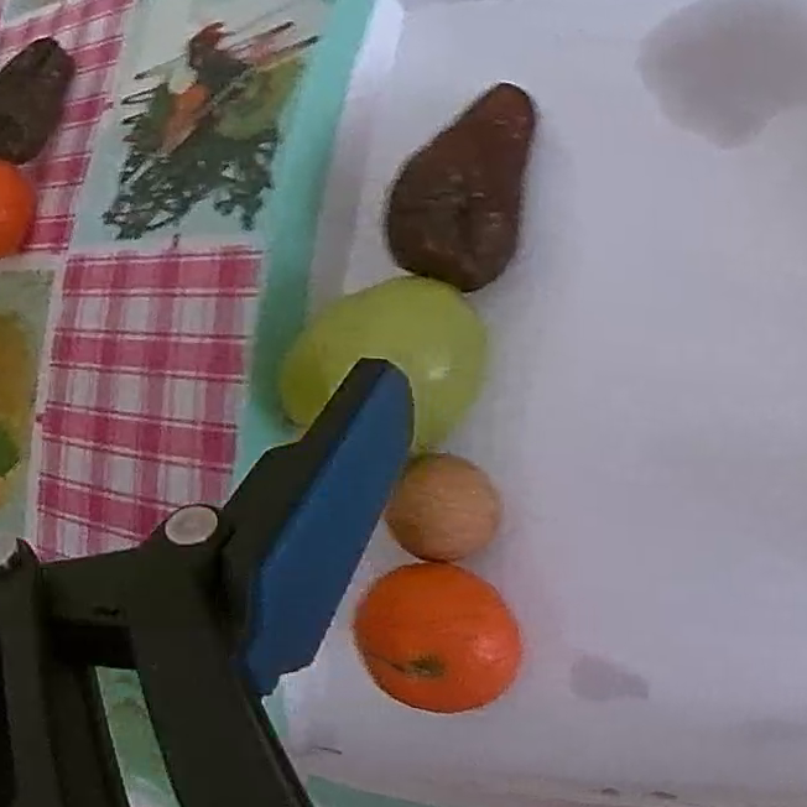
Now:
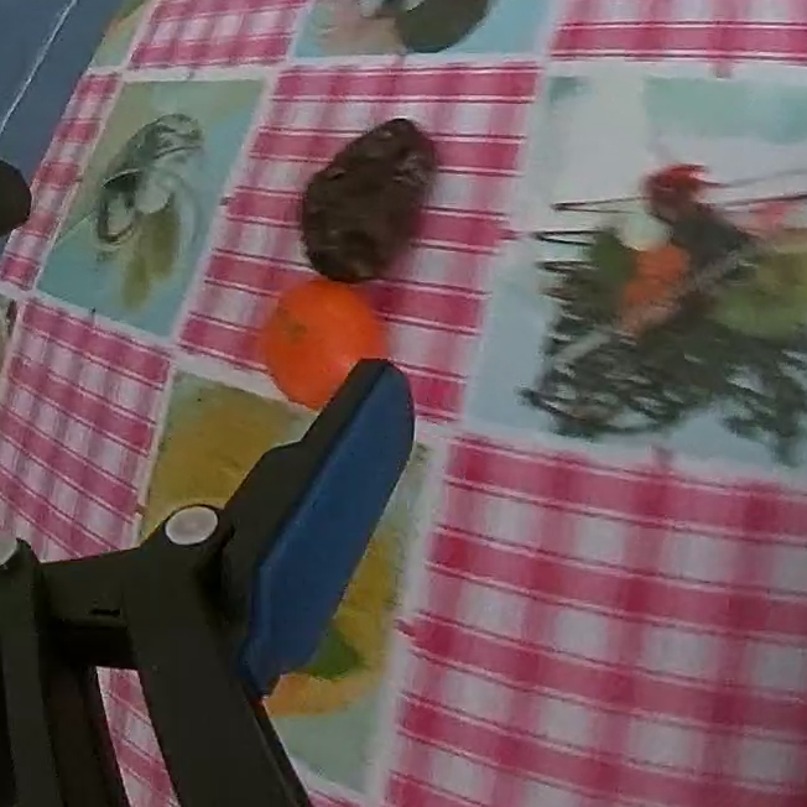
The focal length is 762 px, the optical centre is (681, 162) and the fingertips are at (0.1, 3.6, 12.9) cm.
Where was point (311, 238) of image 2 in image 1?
out of view
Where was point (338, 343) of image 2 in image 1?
out of view
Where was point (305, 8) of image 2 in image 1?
out of view
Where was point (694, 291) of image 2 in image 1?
[207, 114]
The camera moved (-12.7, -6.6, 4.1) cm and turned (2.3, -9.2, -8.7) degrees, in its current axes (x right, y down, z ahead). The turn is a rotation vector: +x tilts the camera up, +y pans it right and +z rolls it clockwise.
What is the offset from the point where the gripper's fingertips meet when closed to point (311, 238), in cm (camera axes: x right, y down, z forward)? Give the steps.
Same point in image 1: out of view, so can't triangulate
Estimated depth: about 20.7 cm
Right of the camera: about -11.0 cm
Down from the camera: about 2.2 cm
Offset = (right, down, depth) - fingertips = (-11.0, 2.2, 20.7) - (0.1, 3.6, 12.9) = (-11.1, -1.4, 7.8) cm
Between the fingers? no
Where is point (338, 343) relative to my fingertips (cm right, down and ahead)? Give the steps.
Same point in image 1: out of view, so can't triangulate
Estimated depth: about 19.2 cm
Right of the camera: about -9.5 cm
Down from the camera: about 5.0 cm
Offset = (right, down, depth) - fingertips = (-9.5, 5.0, 19.2) - (0.1, 3.6, 12.9) = (-9.6, 1.4, 6.3) cm
Between the fingers? no
